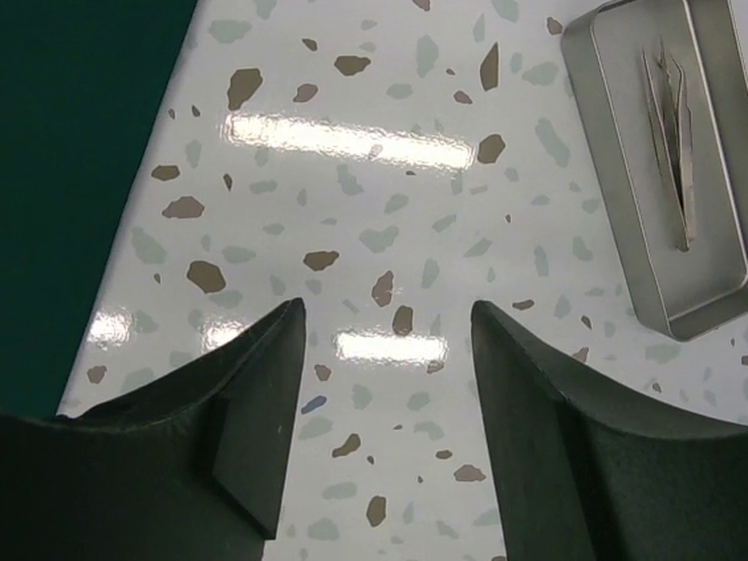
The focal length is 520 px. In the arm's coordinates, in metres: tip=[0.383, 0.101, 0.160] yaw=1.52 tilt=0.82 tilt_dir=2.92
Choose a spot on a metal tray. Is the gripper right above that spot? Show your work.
Metal tray: pixel (731, 272)
Going straight down, the gripper lands at: (343, 263)
Offset right in the picture ≈ 0.257 m
Offset up in the picture ≈ -0.011 m
Picture right, in the arm's axes = (cos(yaw), sin(yaw)) = (cos(1.52), sin(1.52)) = (0.051, 0.999)
Picture up, in the arm's axes = (-sin(yaw), cos(yaw)) = (-0.999, 0.051)
Move = offset right · picture right + offset up · picture up = 0.257 · (0.051, 0.999) + (-0.011) · (-0.999, 0.051) = (0.024, 0.256) m
Target = tip + move = (0.383, 0.101) + (0.024, 0.256) = (0.407, 0.357) m
Length of the move = √(0.024² + 0.256²) = 0.257 m
Lined up (within 0.02 m)? 0.257 ≥ 0.02, so no
